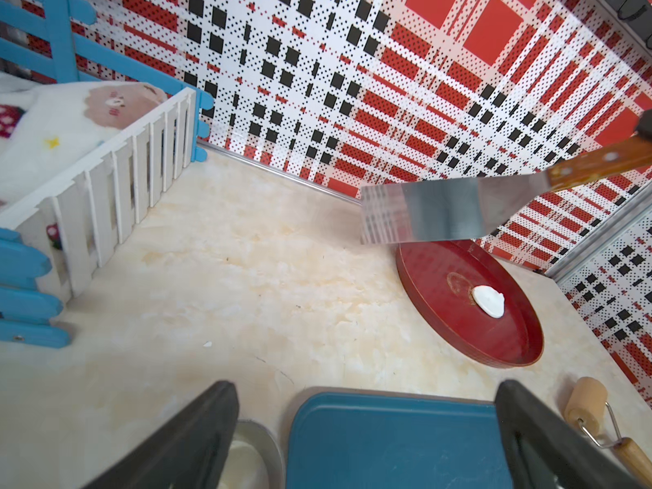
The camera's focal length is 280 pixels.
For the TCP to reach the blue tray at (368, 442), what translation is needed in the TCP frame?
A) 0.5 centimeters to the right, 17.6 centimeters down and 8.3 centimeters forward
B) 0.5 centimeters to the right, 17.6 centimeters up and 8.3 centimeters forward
A
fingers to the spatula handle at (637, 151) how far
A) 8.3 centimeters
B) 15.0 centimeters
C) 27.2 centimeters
C
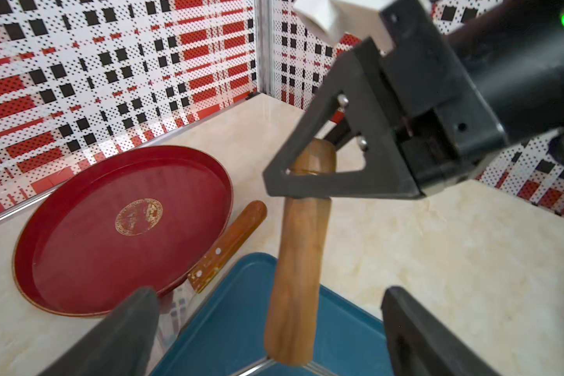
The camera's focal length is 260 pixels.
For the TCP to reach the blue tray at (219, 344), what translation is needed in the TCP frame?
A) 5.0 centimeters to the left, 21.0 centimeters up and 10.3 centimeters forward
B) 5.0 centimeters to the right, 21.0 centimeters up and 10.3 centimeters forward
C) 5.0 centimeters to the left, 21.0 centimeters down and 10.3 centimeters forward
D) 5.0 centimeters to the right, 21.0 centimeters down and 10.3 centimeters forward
C
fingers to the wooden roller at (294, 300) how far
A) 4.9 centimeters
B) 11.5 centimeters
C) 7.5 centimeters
A
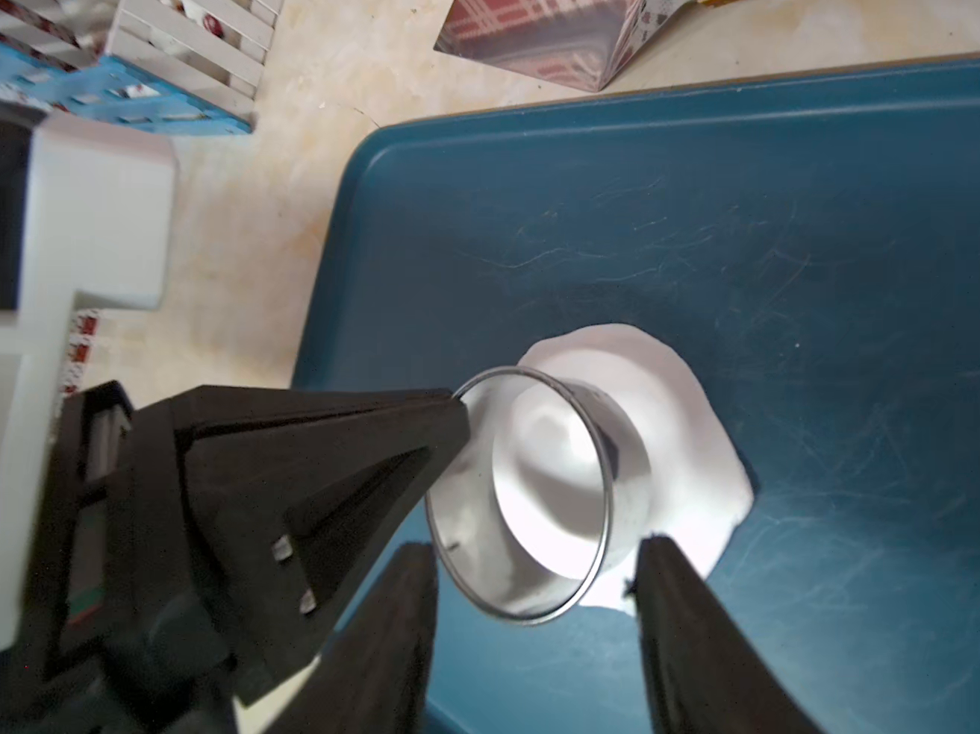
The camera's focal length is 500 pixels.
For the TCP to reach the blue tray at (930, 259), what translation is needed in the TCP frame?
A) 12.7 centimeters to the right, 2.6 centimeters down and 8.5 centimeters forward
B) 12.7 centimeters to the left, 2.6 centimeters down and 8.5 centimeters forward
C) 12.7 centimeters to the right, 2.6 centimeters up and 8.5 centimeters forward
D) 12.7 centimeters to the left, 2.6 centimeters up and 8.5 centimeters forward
C
